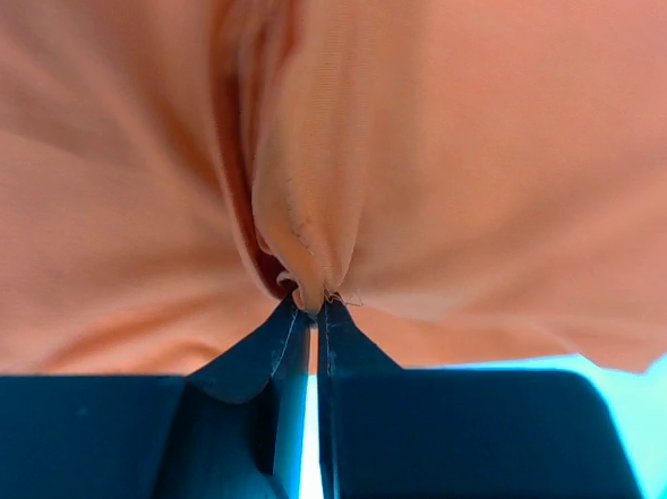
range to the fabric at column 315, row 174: 143 mm
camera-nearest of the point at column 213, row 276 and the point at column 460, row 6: the point at column 460, row 6
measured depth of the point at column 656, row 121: 151 mm
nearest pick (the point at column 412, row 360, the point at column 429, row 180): the point at column 429, row 180
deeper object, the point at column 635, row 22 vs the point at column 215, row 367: the point at column 635, row 22
